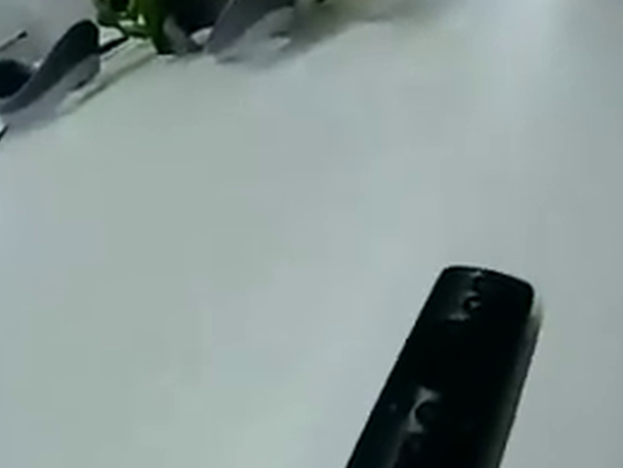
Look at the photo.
Q: Which one is less deep in the scene, point [523, 132] or point [571, 8]?
A: point [523, 132]
Q: Taking 20 cm as the threshold, is point [619, 122] beyond it from the camera? Write 1 for yes and 0 for no.
A: 1
Q: When you look at this photo, can you tell me which of the two, point [5, 373] or point [266, 452], is positioned farther away from the camera that took it?
A: point [5, 373]
Q: Is point [122, 352] further away from the camera than point [495, 466]? Write 1 for yes and 0 for no.
A: 1
